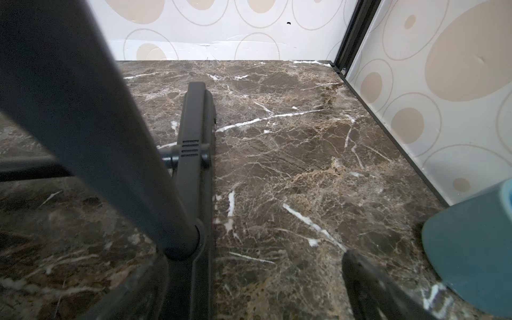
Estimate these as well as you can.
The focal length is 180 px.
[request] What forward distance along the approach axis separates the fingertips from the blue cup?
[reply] Depth-wise, along the approach, the blue cup lies in front of the fingers by 0.034 m.
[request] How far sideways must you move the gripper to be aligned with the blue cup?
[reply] To line the gripper up with the blue cup, it needs to move 0.157 m right.
